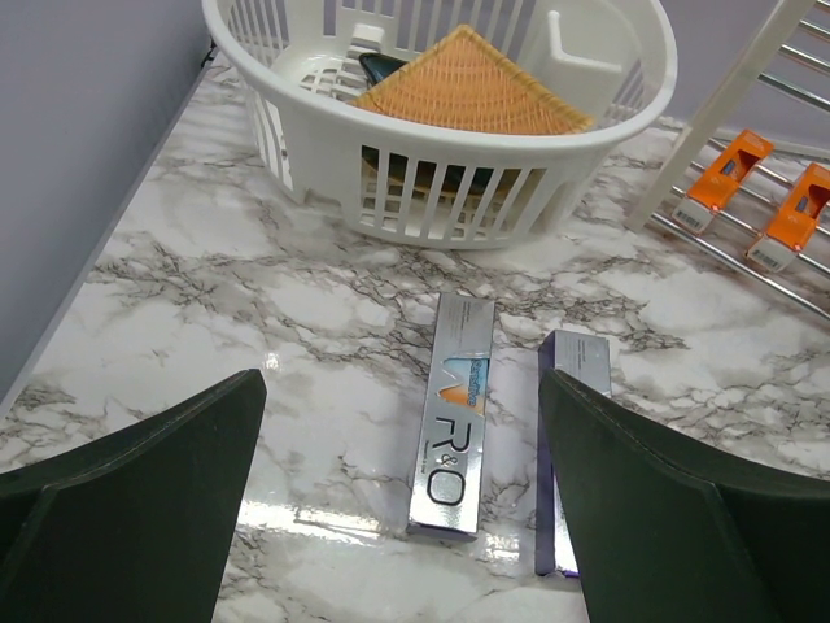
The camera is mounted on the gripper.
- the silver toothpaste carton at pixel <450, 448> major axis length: 7.4 inches
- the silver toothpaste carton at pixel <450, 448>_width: 1.8 inches
